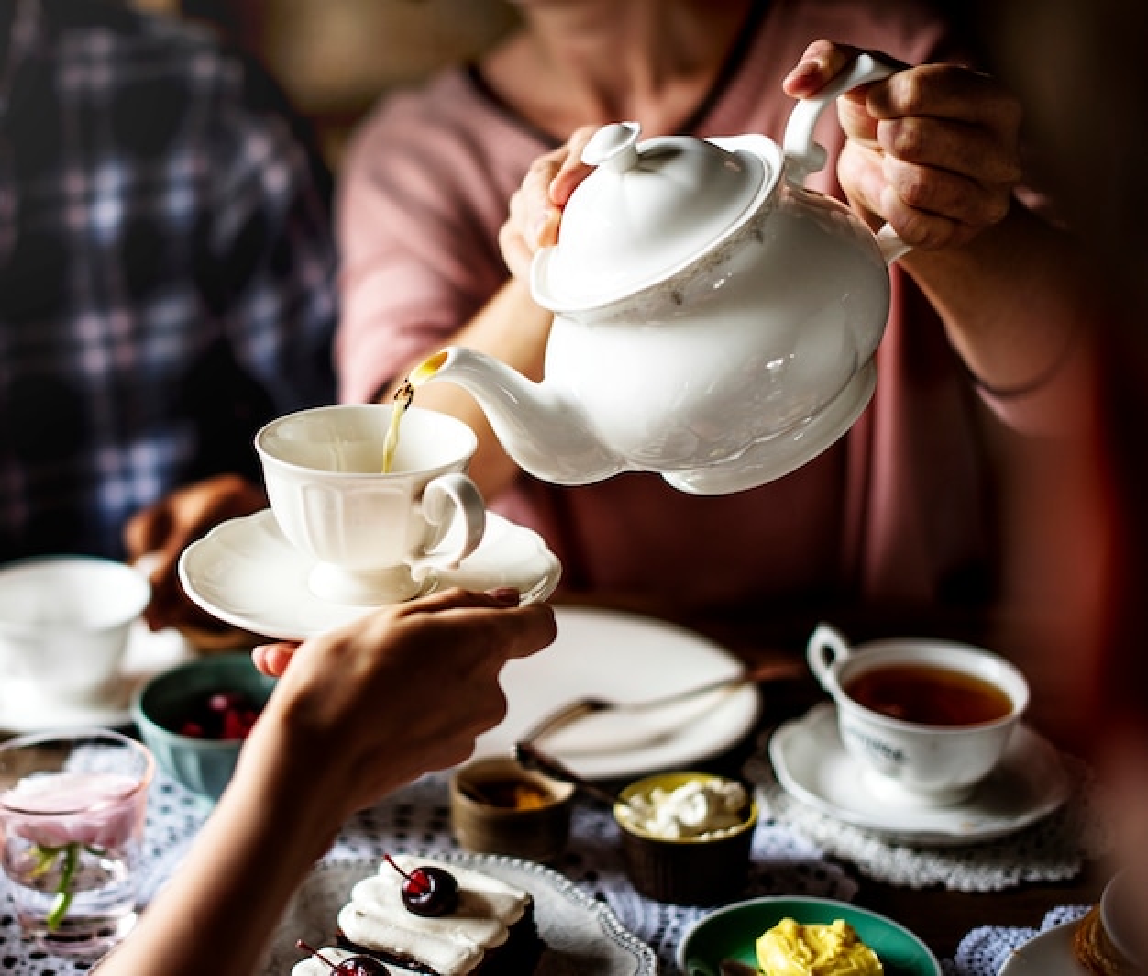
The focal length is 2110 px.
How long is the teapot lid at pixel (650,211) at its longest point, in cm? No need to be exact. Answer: Maybe 11 cm.
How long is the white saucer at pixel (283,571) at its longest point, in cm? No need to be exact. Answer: Maybe 15 cm.
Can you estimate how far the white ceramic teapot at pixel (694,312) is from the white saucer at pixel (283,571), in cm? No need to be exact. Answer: Roughly 21 cm in a straight line.
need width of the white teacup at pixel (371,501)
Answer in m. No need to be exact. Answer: 0.10 m or so.
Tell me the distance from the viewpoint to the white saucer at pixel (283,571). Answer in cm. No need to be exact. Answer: Somewhere near 87 cm.
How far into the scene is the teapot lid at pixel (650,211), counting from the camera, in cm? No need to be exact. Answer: The camera is 79 cm from the teapot lid at pixel (650,211).
